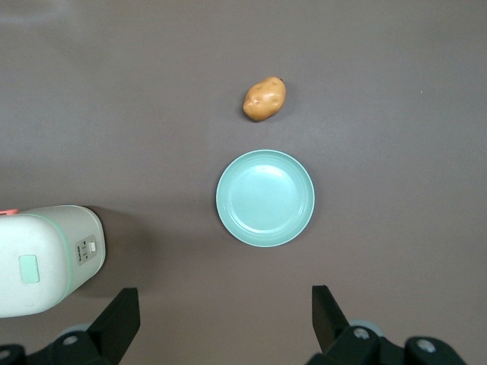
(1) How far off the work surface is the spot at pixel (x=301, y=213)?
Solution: Its height is 1.6cm.
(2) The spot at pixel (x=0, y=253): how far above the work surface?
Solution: It's 17.9cm up.
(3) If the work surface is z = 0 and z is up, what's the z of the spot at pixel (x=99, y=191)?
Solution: Its height is 0.0cm.
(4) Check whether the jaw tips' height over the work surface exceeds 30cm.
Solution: yes
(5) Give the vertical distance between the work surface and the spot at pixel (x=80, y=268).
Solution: Its height is 11.7cm.
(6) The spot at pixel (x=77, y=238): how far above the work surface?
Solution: It's 11.5cm up.
